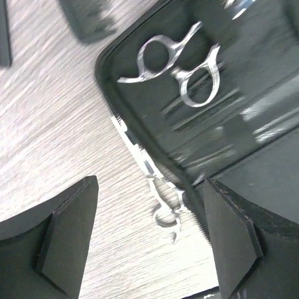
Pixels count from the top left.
Prompt: In this wrist-cam shot, is the loose scissors at (164, 209) on the left or the right side of the fingers?
A) right B) left
Response: A

Prompt: What's the left-right separation from the fingertips to the strapped scissors at (182, 75)?
A) left: 23 mm B) right: 23 mm
Response: B

Prompt: Given the gripper's current pointing direction, how far ahead of the fingertips is the loose scissors at (164, 209)?
A) 87 mm B) 54 mm C) 34 mm
Response: C

Prompt: Please estimate how far the strapped scissors at (182, 75) lies ahead of the gripper tips along its pointing axis.
A) 74 mm B) 14 mm C) 43 mm D) 25 mm
Response: A

